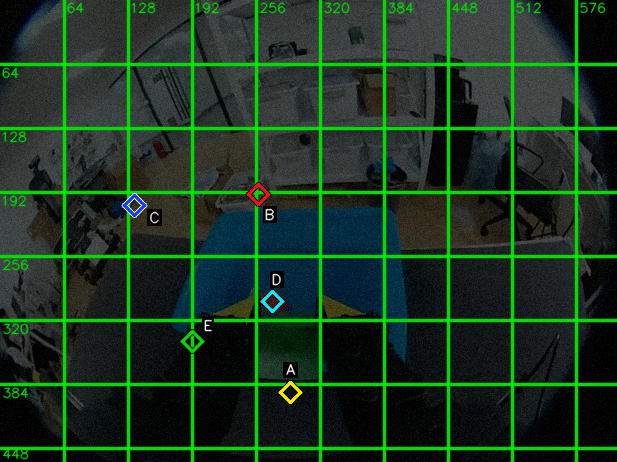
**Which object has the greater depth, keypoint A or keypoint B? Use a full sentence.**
Given keypoint A and keypoint B, the farther one from the lens is keypoint B.

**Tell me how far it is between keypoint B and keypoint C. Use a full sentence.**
Measured point to point, keypoint B and keypoint C are 214.9 centimetres apart.

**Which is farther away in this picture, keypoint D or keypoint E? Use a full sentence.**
As for keypoint D and keypoint E, the farther away is keypoint D.

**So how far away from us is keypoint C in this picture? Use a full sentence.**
Keypoint C has a depth from the camera of 219.3 centimetres.

